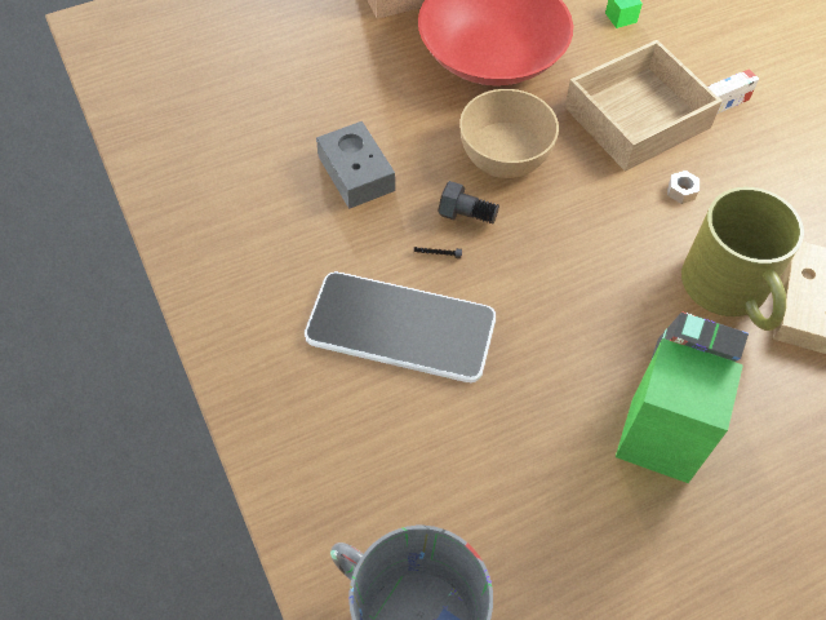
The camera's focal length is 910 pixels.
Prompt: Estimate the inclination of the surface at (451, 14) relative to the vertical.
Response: ~44°

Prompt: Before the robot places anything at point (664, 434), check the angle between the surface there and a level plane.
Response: ~90°

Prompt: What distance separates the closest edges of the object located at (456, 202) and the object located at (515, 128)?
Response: ~2.9 cm

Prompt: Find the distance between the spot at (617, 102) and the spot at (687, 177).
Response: ~11.6 cm

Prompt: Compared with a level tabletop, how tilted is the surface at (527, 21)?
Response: ~40°

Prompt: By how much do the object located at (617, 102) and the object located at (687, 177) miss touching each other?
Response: ~3.3 cm

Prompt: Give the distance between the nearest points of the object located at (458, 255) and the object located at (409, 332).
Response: ~3.9 cm

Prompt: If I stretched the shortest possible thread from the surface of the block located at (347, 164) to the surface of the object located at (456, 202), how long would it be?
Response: ~4.9 cm

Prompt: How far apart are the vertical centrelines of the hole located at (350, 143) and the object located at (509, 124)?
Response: ~15.0 cm

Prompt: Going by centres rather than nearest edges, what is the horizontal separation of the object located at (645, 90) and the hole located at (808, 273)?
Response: ~23.5 cm

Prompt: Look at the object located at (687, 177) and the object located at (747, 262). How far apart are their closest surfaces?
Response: ~5.0 cm

